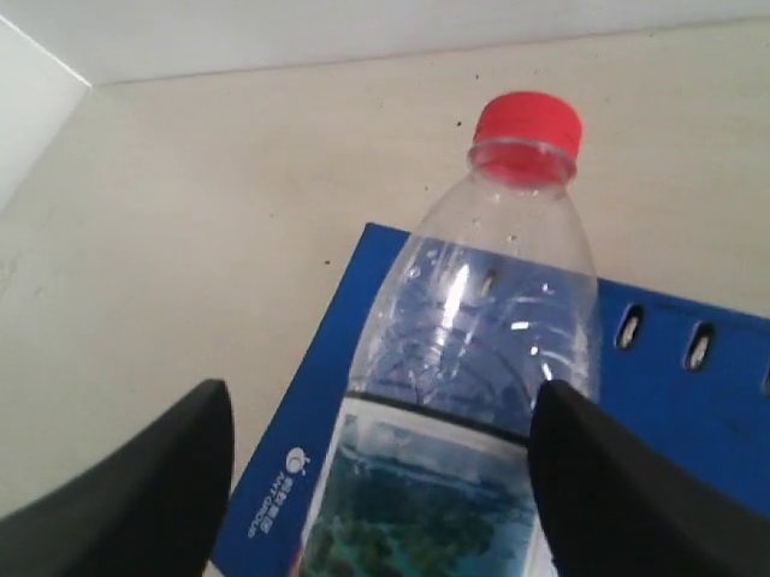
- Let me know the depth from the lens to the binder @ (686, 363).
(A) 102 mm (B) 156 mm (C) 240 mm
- B
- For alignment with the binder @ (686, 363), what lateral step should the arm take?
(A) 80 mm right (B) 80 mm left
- A
